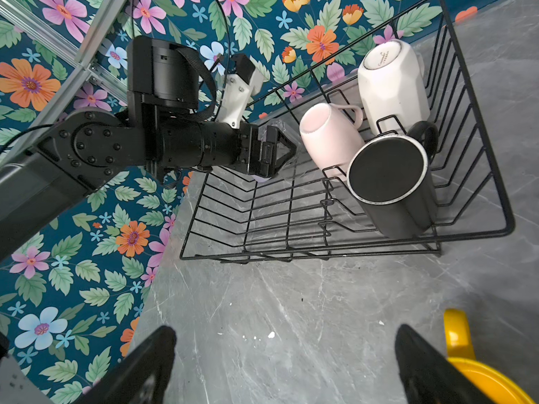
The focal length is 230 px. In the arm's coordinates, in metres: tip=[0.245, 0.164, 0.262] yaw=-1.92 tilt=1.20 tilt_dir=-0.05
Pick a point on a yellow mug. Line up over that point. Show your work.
Yellow mug: pixel (493, 383)
Going straight down, the gripper lands at: (423, 365)
Gap right in the picture ≈ 0.058 m
Gap up in the picture ≈ -0.016 m
Picture right, in the arm's axes = (cos(yaw), sin(yaw)) = (cos(-1.92), sin(-1.92)) = (-0.342, -0.940)
Picture up, in the arm's axes = (-sin(yaw), cos(yaw)) = (0.940, -0.342)
Move = gap right × picture right + gap up × picture up = 0.058 × (-0.342, -0.940) + (-0.016) × (0.940, -0.342) = (-0.035, -0.049) m
New position = tip + move = (0.245, 0.164) + (-0.035, -0.049) = (0.210, 0.115) m
Distance to move = √((-0.035)² + (-0.049)²) = 0.060 m
Lined up to begin with (within 0.02 m)? 0.060 ≥ 0.02, so no
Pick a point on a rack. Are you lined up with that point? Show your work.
Rack: pixel (297, 215)
Going straight down, the gripper lands at: (423, 365)
Gap right in the picture ≈ -0.142 m
Gap up in the picture ≈ 0.233 m
Picture right, in the arm's axes = (cos(yaw), sin(yaw)) = (cos(-1.92), sin(-1.92)) = (-0.342, -0.940)
Picture up, in the arm's axes = (-sin(yaw), cos(yaw)) = (0.940, -0.342)
Move = gap right × picture right + gap up × picture up = -0.142 × (-0.342, -0.940) + 0.233 × (0.940, -0.342) = (0.268, 0.054) m
New position = tip + move = (0.245, 0.164) + (0.268, 0.054) = (0.513, 0.218) m
Distance to move = √(0.268² + 0.054²) = 0.273 m
Lined up (within 0.02 m)? 0.273 ≥ 0.02, so no
